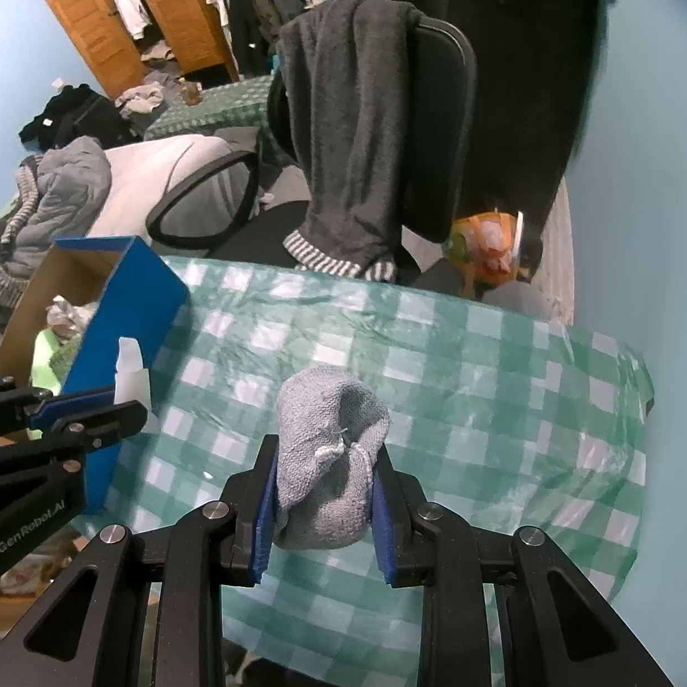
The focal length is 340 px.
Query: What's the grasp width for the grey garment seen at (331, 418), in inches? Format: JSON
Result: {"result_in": 1.2}
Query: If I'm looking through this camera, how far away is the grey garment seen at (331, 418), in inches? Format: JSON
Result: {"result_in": 4.0}
